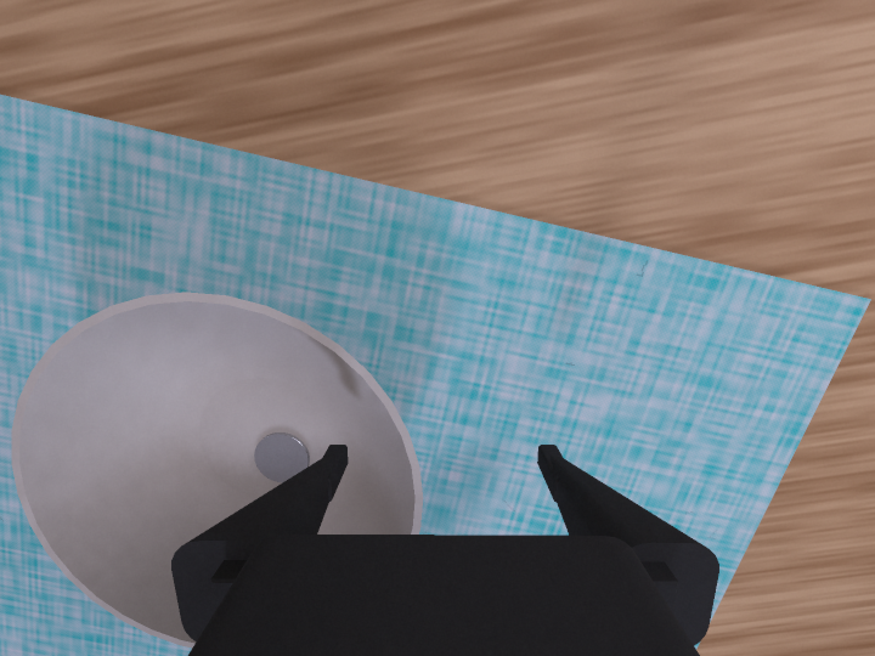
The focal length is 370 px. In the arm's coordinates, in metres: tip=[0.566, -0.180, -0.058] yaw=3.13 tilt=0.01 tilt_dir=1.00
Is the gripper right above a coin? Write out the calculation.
Coin: pixel (281, 456)
Going straight down, the gripper lands at: (442, 421)
Offset right in the image ≈ -0.076 m
Offset up in the image ≈ -0.015 m
Image right, in the arm's axes = (cos(yaw), sin(yaw)) = (cos(3.13), sin(3.13)) = (-1.000, 0.012)
Image up, in the arm's axes = (-sin(yaw), cos(yaw)) = (-0.012, -1.000)
Move = offset right · image right + offset up · image up = -0.076 · (-1.000, 0.012) + (-0.015) · (-0.012, -1.000) = (0.076, 0.014) m
Goal = tip + move = (0.566, -0.180) + (0.076, 0.014) = (0.642, -0.166) m
Distance to move = √(0.076² + 0.014²) = 0.077 m
Lined up (within 0.02 m)? 0.077 ≥ 0.02, so no
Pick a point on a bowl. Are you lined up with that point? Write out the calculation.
Bowl: pixel (186, 437)
Going straight down, the gripper lands at: (442, 421)
Offset right in the image ≈ -0.121 m
Offset up in the image ≈ -0.007 m
Image right, in the arm's axes = (cos(yaw), sin(yaw)) = (cos(3.13), sin(3.13)) = (-1.000, 0.012)
Image up, in the arm's axes = (-sin(yaw), cos(yaw)) = (-0.012, -1.000)
Move = offset right · image right + offset up · image up = -0.121 · (-1.000, 0.012) + (-0.007) · (-0.012, -1.000) = (0.121, 0.006) m
Goal = tip + move = (0.566, -0.180) + (0.121, 0.006) = (0.687, -0.174) m
Distance to move = √(0.121² + 0.006²) = 0.121 m
Lined up (within 0.02 m)? 0.121 ≥ 0.02, so no
